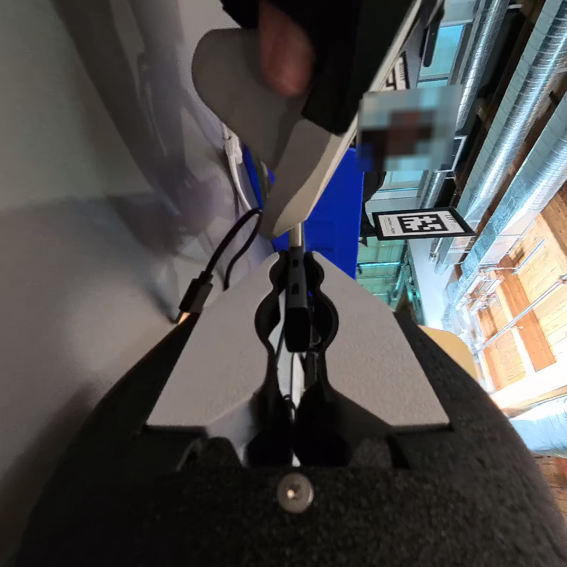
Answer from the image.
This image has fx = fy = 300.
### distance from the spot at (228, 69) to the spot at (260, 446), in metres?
~0.206 metres

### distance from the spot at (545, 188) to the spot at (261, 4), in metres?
~4.028 metres

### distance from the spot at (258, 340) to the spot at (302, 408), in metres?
~0.037 metres

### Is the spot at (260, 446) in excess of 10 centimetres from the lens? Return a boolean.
True

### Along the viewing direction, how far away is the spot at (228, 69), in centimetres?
10.0 centimetres, roughly.

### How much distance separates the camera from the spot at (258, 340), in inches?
Roughly 3.3 inches.

